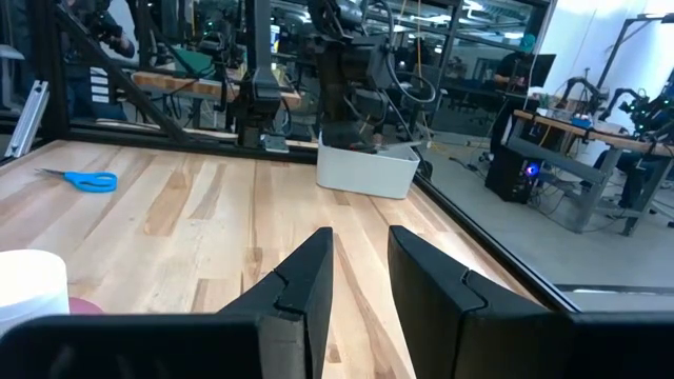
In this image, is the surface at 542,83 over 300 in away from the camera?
No
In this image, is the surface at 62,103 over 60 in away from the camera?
No
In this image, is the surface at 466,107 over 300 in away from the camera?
No
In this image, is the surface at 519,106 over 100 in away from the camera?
Yes
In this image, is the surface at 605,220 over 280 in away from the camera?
No
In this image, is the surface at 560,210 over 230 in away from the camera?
No
